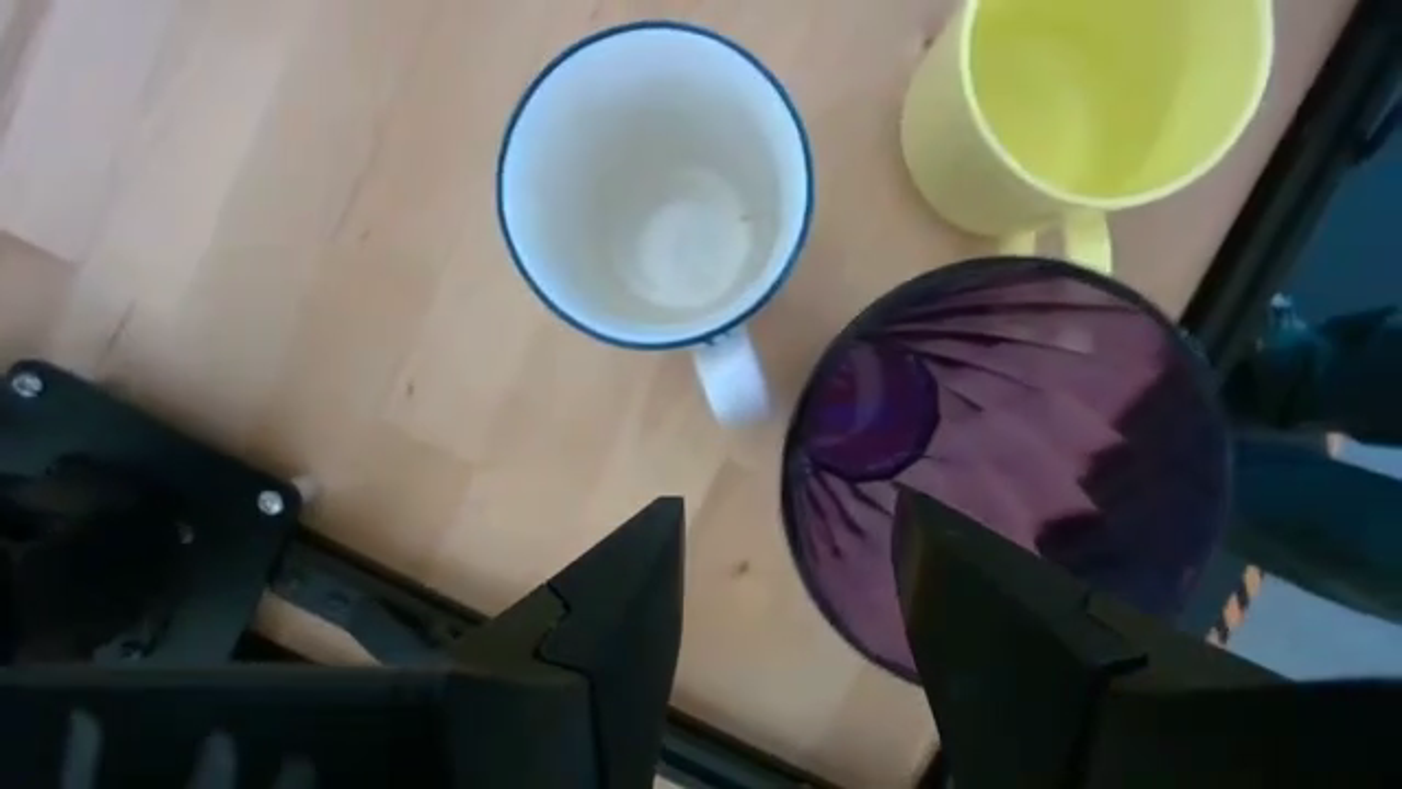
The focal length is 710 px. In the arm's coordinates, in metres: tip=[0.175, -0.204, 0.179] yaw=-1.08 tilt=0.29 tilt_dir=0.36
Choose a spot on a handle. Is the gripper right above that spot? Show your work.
Handle: at (728, 360)
Spot straight below the gripper: (716, 419)
Offset right in the image ≈ -0.001 m
Offset up in the image ≈ 0.024 m
Image right, in the arm's axes = (cos(yaw), sin(yaw)) = (cos(-1.08), sin(-1.08)) = (0.471, -0.882)
Image up, in the arm's axes = (-sin(yaw), cos(yaw)) = (0.882, 0.471)
Move = offset right × image right + offset up × image up = -0.001 × (0.471, -0.882) + 0.024 × (0.882, 0.471) = (0.021, 0.012) m
Target = tip + move = (0.175, -0.204) + (0.021, 0.012) = (0.196, -0.192) m
Length of the move = √(0.021² + 0.012²) = 0.024 m
Lined up (within 0.02 m)? 0.024 ≥ 0.02, so no
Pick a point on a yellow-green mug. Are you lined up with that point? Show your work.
Yellow-green mug: at (1083, 99)
Spot straight below the gripper: (716, 419)
Offset right in the image ≈ 0.133 m
Offset up in the image ≈ 0.119 m
Image right, in the arm's axes = (cos(yaw), sin(yaw)) = (cos(-1.08), sin(-1.08)) = (0.471, -0.882)
Image up, in the arm's axes = (-sin(yaw), cos(yaw)) = (0.882, 0.471)
Move = offset right × image right + offset up × image up = 0.133 × (0.471, -0.882) + 0.119 × (0.882, 0.471) = (0.168, -0.061) m
Target = tip + move = (0.175, -0.204) + (0.168, -0.061) = (0.343, -0.265) m
Length of the move = √(0.168² + (-0.061)²) = 0.179 m
Lined up (within 0.02 m)? 0.179 ≥ 0.02, so no
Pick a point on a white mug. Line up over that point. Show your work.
White mug: at (664, 215)
Spot straight below the gripper: (716, 419)
Offset right in the image ≈ -0.021 m
Offset up in the image ≈ 0.084 m
Image right, in the arm's axes = (cos(yaw), sin(yaw)) = (cos(-1.08), sin(-1.08)) = (0.471, -0.882)
Image up, in the arm's axes = (-sin(yaw), cos(yaw)) = (0.882, 0.471)
Move = offset right × image right + offset up × image up = -0.021 × (0.471, -0.882) + 0.084 × (0.882, 0.471) = (0.064, 0.058) m
Target = tip + move = (0.175, -0.204) + (0.064, 0.058) = (0.239, -0.146) m
Length of the move = √(0.064² + 0.058²) = 0.086 m
Lined up before moving (within 0.02 m)? 0.086 ≥ 0.02, so no
